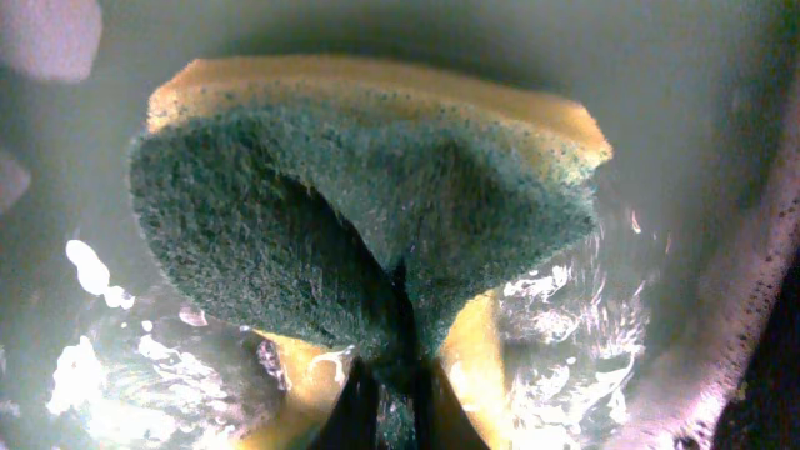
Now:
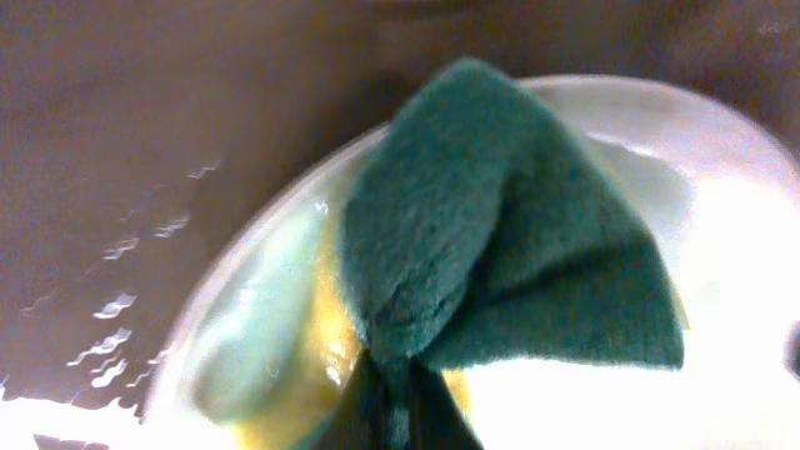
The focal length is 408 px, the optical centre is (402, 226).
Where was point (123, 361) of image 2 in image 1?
out of view
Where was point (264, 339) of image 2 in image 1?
out of view
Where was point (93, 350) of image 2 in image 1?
out of view
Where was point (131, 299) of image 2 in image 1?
out of view
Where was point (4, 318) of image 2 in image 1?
out of view
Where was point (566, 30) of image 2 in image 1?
out of view
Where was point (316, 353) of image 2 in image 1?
out of view
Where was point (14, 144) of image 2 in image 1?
out of view
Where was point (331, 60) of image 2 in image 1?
out of view
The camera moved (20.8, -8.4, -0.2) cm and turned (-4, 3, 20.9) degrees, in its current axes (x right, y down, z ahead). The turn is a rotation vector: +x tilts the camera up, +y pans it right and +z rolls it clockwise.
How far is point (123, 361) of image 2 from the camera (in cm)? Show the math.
Match in image 1: out of view, so can't triangulate
Depth ≈ 10.6 cm
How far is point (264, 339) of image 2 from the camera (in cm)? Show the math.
Match in image 1: out of view, so can't triangulate
Depth ≈ 11.0 cm
